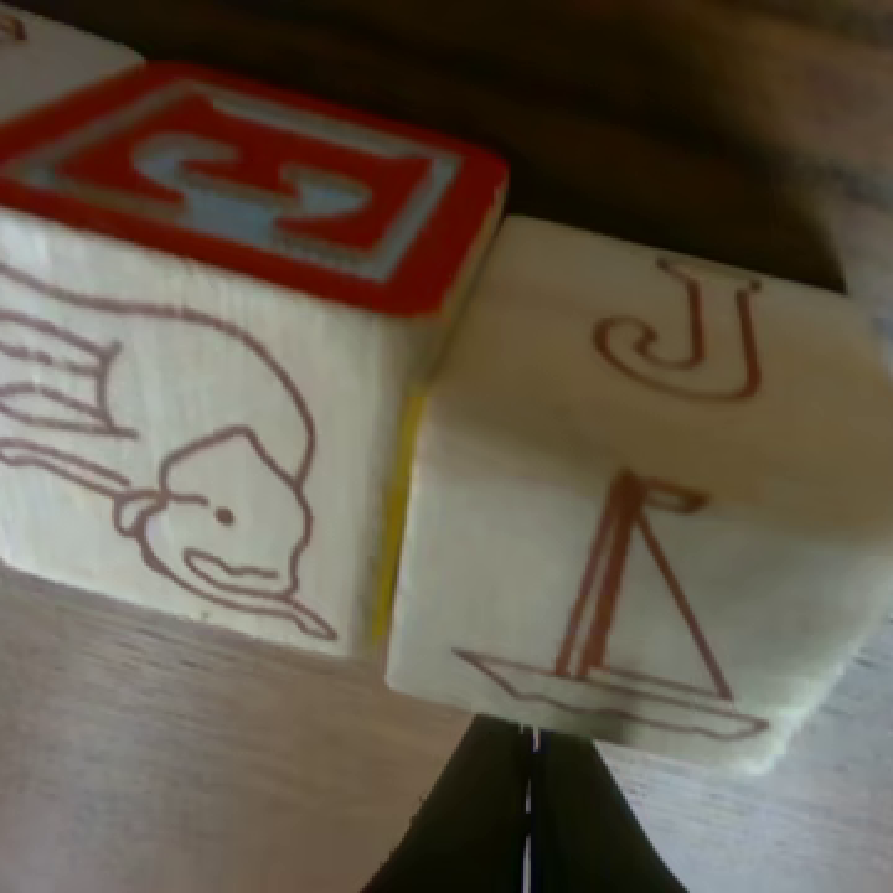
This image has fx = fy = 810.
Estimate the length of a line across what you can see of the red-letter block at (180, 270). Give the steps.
Real span ≈ 4.0 cm
Edge pixels: (92, 588), (234, 79)
Span in pixels = sqrt((234 - 92)^2 + (588 - 79)^2) = 528 px
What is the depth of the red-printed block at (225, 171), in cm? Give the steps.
Real span ≈ 3.0 cm
Edge pixels: (27, 116), (476, 242)
Span in pixels = sqrt((476 - 27)^2 + (242 - 116)^2) = 466 px
Depth = focal length * real span / span in pixels = 810 * 3.0 / 466 = 5.2 cm
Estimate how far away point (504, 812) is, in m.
0.07
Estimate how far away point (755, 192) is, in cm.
6.5
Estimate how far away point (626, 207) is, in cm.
6.7
